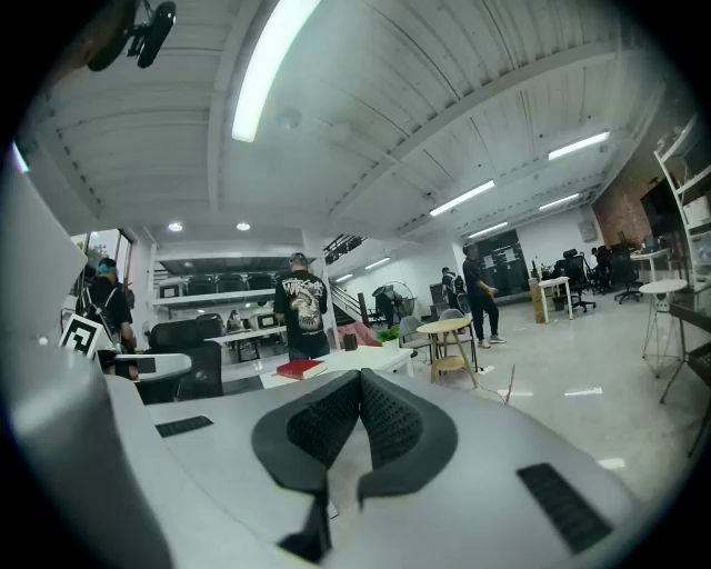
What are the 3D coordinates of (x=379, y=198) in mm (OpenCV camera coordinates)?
(346, -1600, 2856)

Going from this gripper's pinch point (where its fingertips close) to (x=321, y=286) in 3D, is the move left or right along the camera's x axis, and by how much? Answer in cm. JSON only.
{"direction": "left", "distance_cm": 34.3}

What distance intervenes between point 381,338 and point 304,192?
243.0cm

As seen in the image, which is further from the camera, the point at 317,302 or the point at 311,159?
the point at 311,159

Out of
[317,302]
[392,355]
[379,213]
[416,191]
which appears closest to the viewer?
[392,355]

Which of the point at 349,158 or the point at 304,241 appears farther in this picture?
the point at 304,241

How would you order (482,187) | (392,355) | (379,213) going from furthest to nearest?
(379,213) → (482,187) → (392,355)

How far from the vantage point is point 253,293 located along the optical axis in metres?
1.568

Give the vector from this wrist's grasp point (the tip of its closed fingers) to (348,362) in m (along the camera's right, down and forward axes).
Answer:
(-0.068, 0.420, 0.869)

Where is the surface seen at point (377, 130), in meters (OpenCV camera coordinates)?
(0.187, -1.743, 1.481)

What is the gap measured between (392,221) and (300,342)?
3.494 meters

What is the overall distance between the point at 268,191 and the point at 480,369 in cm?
372.6

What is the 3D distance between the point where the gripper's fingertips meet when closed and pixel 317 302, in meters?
1.367

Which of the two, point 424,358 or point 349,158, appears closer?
point 349,158

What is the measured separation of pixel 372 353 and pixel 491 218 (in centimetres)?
534.8

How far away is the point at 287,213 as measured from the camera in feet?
8.527

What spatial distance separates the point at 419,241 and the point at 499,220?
8.216ft

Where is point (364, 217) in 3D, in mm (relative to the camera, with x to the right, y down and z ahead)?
(96, -1470, 3445)

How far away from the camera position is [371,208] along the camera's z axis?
315.2cm

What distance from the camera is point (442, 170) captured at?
220.8 cm

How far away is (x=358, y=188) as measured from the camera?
235.2 cm

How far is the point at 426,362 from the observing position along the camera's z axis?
2434 mm

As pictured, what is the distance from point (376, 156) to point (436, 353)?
2.517 metres

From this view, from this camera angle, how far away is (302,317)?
1.301 meters

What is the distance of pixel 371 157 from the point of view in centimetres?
187.7

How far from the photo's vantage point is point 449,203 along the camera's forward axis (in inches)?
98.20

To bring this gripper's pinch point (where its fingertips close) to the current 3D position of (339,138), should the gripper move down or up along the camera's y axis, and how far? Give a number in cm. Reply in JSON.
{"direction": "up", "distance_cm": 143.2}
